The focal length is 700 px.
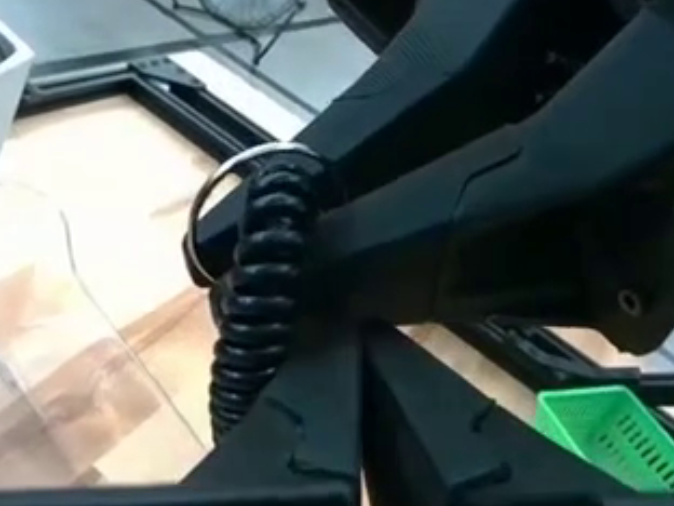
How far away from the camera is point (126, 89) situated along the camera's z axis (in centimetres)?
67.3

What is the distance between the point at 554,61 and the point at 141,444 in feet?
1.086

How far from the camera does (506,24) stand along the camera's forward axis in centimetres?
11.4

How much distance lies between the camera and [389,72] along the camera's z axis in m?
0.116

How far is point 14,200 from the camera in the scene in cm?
49.1

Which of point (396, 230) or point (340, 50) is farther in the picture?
point (340, 50)

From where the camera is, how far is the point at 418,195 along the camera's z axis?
0.104 m

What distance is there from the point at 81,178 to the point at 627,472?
1.584ft

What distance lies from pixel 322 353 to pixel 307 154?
1.33 inches

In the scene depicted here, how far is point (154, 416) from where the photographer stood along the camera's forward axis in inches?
16.10

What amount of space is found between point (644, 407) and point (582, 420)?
62 mm

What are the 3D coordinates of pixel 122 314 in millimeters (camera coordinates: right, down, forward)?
(-143, 40, 457)

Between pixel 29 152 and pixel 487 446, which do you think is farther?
pixel 29 152

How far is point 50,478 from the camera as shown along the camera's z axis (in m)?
0.349

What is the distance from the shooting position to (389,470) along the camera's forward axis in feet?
0.279

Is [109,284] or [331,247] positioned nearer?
[331,247]

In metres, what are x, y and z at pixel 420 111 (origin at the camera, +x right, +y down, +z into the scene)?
(0.013, -0.023, 0.115)
